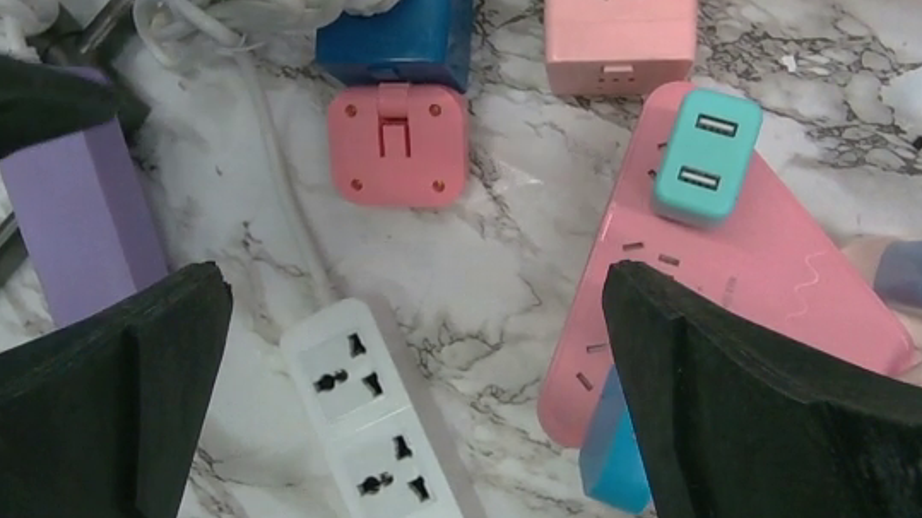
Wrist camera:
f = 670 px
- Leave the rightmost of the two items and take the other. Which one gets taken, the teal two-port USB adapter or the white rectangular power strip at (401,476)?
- The white rectangular power strip.
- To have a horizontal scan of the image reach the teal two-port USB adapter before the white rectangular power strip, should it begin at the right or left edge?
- Right.
